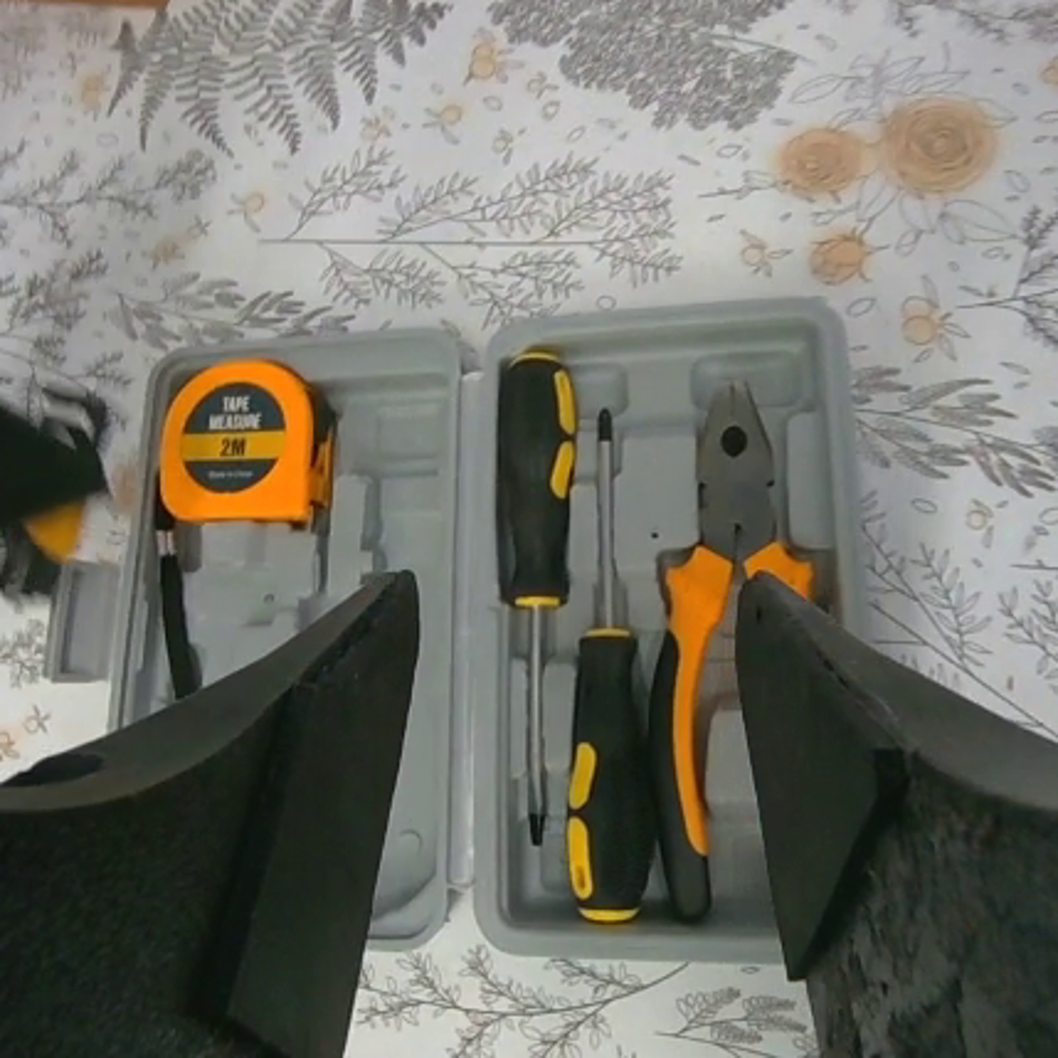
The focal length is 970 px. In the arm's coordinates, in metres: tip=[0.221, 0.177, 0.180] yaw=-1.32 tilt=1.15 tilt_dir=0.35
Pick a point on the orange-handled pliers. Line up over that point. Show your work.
Orange-handled pliers: at (731, 447)
Where the gripper would land: (679, 669)
Offset right in the image ≈ 0.017 m
Offset up in the image ≈ 0.071 m
Image right, in the arm's axes = (cos(yaw), sin(yaw)) = (cos(-1.32), sin(-1.32)) = (0.248, -0.969)
Image up, in the arm's axes = (-sin(yaw), cos(yaw)) = (0.969, 0.248)
Move = offset right × image right + offset up × image up = 0.017 × (0.248, -0.969) + 0.071 × (0.969, 0.248) = (0.073, 0.001) m
Goal = tip + move = (0.221, 0.177) + (0.073, 0.001) = (0.294, 0.178) m
Length of the move = √(0.073² + 0.001²) = 0.073 m
Lined up before moving (within 0.02 m)? 0.073 ≥ 0.02, so no
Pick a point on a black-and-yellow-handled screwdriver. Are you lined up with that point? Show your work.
Black-and-yellow-handled screwdriver: at (610, 834)
Where the gripper would land: (679, 669)
Offset right in the image ≈ -0.021 m
Offset up in the image ≈ -0.046 m
Image right, in the arm's axes = (cos(yaw), sin(yaw)) = (cos(-1.32), sin(-1.32)) = (0.248, -0.969)
Image up, in the arm's axes = (-sin(yaw), cos(yaw)) = (0.969, 0.248)
Move = offset right × image right + offset up × image up = -0.021 × (0.248, -0.969) + (-0.046) × (0.969, 0.248) = (-0.050, 0.009) m
Goal = tip + move = (0.221, 0.177) + (-0.050, 0.009) = (0.171, 0.186) m
Length of the move = √((-0.050)² + 0.009²) = 0.051 m
Lined up (within 0.02 m)? 0.051 ≥ 0.02, so no
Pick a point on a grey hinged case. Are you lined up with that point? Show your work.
Grey hinged case: at (413, 472)
Where the gripper would land: (679, 669)
Offset right in the image ≈ -0.094 m
Offset up in the image ≈ 0.072 m
Image right, in the arm's axes = (cos(yaw), sin(yaw)) = (cos(-1.32), sin(-1.32)) = (0.248, -0.969)
Image up, in the arm's axes = (-sin(yaw), cos(yaw)) = (0.969, 0.248)
Move = offset right × image right + offset up × image up = -0.094 × (0.248, -0.969) + 0.072 × (0.969, 0.248) = (0.046, 0.109) m
Goal = tip + move = (0.221, 0.177) + (0.046, 0.109) = (0.267, 0.286) m
Length of the move = √(0.046² + 0.109²) = 0.118 m
Lined up (within 0.02 m)? 0.118 ≥ 0.02, so no
